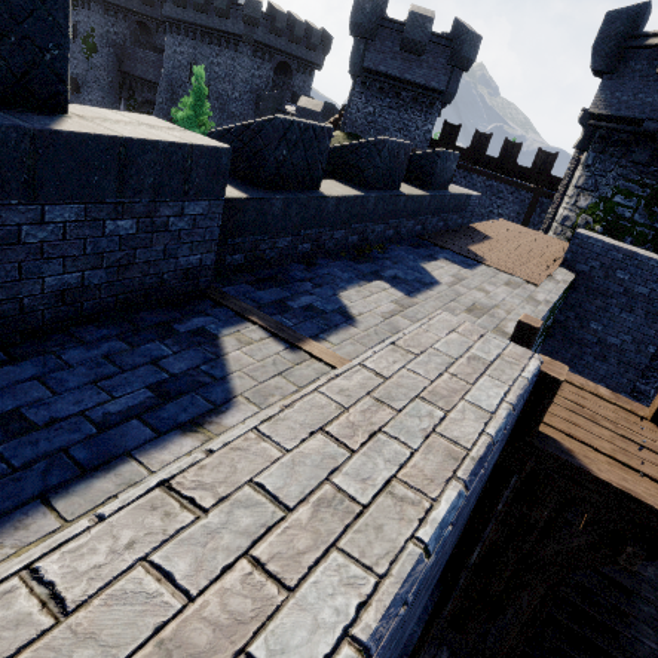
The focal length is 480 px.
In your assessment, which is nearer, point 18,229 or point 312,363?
point 18,229

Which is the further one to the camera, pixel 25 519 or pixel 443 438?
pixel 25 519

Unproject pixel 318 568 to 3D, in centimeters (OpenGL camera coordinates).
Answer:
(-3, -79, -161)

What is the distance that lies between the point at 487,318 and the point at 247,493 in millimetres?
6205

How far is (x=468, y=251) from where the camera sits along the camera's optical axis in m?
11.1

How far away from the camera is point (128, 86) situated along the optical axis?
2064 inches

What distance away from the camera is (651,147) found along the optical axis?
14344 mm

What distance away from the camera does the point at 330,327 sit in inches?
226

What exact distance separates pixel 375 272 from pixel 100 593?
7034 millimetres

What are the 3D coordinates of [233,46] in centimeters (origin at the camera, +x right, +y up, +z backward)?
(-778, 2357, -3960)

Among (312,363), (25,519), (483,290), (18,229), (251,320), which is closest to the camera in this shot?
(25,519)

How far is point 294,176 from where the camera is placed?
22.8ft

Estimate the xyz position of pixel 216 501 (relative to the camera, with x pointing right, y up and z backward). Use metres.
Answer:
(-0.40, -0.62, -1.76)

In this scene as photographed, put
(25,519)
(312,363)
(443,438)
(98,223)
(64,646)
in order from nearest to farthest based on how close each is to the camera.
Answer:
(64,646), (443,438), (25,519), (98,223), (312,363)

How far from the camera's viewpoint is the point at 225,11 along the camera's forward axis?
1500 inches

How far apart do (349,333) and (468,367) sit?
2.55 m

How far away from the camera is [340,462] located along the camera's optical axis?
2.09m

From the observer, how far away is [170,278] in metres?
5.09

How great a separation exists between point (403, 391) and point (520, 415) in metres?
1.56

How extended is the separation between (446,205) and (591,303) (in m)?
4.76

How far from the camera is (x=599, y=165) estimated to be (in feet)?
54.3

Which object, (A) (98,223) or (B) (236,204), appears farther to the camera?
(B) (236,204)

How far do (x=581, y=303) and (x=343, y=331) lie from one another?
9544mm
